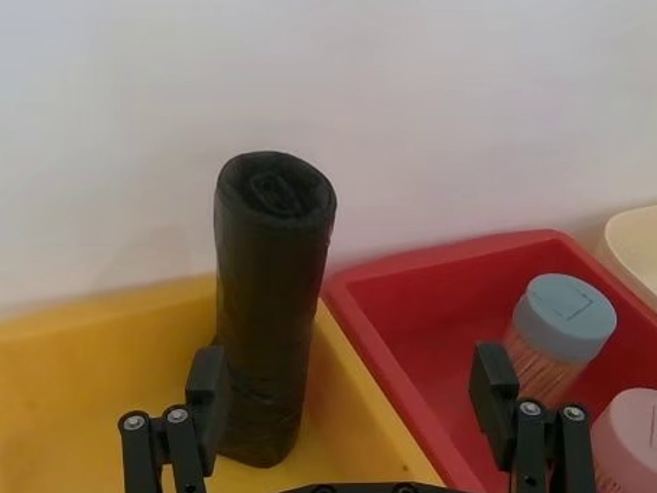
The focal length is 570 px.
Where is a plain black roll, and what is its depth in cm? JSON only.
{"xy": [273, 200], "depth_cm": 20.4}
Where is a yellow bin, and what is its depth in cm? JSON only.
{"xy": [31, 392], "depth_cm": 28.2}
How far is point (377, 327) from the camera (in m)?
0.362
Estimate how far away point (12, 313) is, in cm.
27.6
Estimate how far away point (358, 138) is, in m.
0.286
